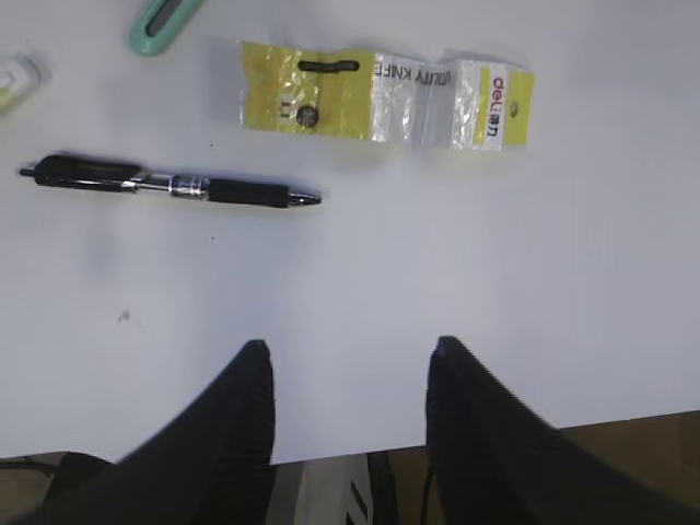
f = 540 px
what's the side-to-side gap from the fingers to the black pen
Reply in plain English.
Close to 79 millimeters to the left.
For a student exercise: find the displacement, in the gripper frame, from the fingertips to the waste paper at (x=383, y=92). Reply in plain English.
That's 19 millimeters to the right, 34 millimeters up and 148 millimeters forward.
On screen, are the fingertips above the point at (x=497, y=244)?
No.
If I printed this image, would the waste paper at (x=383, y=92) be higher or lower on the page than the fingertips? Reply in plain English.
The waste paper at (x=383, y=92) is higher in the image.
